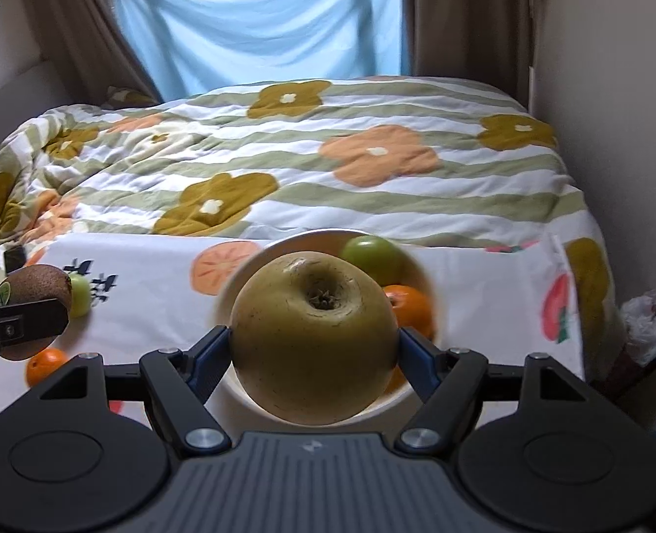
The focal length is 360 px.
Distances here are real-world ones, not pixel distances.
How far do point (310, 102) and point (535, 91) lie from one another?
32.81 inches

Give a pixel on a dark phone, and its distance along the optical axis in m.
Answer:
[14, 258], 0.744 m

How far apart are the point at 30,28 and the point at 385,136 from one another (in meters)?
1.755

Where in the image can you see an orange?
(46, 366)

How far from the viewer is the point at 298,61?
1386 mm

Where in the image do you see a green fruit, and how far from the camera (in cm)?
[373, 253], 31.0 cm

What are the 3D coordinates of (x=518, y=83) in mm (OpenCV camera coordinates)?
(732, -674, 1123)

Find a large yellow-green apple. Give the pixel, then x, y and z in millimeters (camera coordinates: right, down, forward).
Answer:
(314, 344), at (-4, 23, 107)

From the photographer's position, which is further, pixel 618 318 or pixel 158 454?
pixel 618 318

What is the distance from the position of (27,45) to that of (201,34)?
909 millimetres

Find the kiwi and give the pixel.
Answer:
[36, 287]

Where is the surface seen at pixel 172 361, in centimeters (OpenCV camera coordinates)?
(-4.3, 2.7, 9.5)

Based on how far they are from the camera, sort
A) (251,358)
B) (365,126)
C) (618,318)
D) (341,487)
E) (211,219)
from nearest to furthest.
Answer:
(341,487), (251,358), (618,318), (211,219), (365,126)

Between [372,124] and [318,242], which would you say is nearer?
[318,242]

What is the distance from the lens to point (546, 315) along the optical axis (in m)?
0.287

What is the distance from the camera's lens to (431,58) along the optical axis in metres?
1.187

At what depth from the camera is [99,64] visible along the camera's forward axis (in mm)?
1333

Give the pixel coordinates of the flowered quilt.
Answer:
(306,164)

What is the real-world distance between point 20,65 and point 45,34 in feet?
0.680

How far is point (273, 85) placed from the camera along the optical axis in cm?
118.4

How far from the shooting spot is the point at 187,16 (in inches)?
48.86

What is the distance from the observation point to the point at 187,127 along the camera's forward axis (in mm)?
1068

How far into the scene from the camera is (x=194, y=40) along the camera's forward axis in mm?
1326
